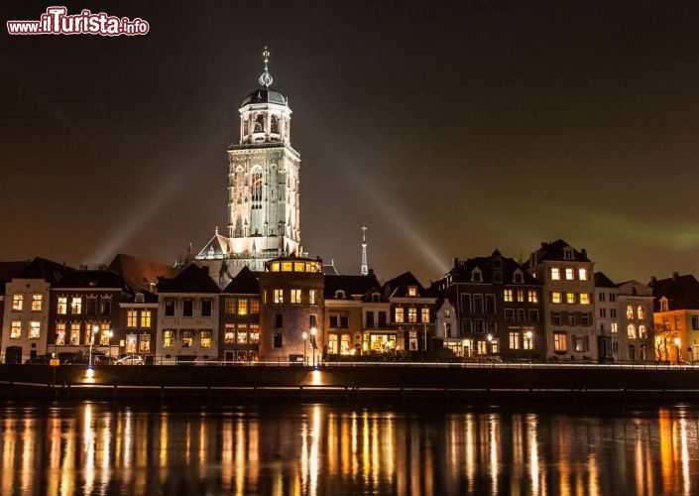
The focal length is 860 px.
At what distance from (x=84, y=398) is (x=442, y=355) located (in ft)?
103

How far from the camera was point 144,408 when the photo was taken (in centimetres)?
5094

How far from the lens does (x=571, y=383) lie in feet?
221

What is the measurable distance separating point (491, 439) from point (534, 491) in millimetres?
11733

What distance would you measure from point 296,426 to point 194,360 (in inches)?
1552

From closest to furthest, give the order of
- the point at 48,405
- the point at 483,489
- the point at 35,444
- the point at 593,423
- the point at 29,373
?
the point at 483,489
the point at 35,444
the point at 593,423
the point at 48,405
the point at 29,373

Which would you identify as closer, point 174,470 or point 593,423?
point 174,470

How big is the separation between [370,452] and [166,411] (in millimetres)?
20663

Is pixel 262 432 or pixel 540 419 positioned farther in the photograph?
pixel 540 419

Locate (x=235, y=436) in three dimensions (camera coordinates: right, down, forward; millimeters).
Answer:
(-4776, 7912, 35875)

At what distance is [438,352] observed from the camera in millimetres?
75750

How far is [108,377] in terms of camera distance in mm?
65688

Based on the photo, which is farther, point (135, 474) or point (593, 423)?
point (593, 423)

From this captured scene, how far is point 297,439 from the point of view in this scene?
35.1m

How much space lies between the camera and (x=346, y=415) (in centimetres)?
4722

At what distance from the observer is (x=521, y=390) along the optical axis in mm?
60750

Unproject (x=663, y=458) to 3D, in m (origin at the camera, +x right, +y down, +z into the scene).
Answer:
(11.46, 7.68, 31.23)

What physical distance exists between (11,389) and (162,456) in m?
35.7

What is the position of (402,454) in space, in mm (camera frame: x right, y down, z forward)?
(1911, 7517, 31141)

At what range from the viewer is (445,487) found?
81.5 feet

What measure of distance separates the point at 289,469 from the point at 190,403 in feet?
95.6

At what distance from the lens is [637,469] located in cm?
2855

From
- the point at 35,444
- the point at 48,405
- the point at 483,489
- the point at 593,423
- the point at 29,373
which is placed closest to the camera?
the point at 483,489
